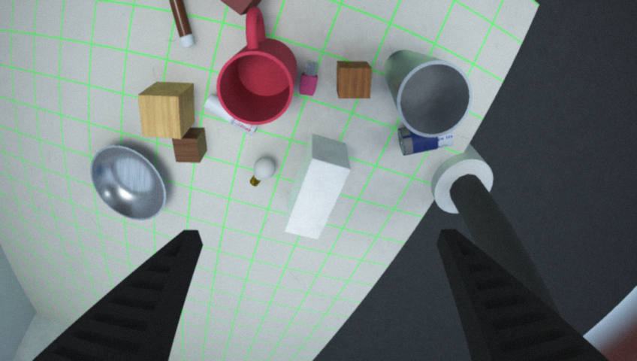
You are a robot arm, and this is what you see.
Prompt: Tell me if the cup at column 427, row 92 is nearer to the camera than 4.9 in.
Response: No

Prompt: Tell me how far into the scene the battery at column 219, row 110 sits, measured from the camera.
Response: 13.0 in

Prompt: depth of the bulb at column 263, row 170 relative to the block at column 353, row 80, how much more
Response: 2.5 in

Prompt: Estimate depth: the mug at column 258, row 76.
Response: 12.8 in

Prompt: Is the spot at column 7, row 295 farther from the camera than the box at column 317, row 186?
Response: Yes

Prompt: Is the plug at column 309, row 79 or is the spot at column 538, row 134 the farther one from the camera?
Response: The spot at column 538, row 134

